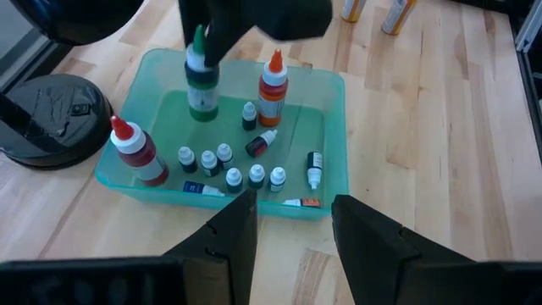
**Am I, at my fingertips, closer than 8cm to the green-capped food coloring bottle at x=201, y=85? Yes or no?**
No.

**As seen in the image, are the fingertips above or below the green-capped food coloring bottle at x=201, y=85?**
Below.

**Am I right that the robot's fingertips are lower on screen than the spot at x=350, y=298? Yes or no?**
No.

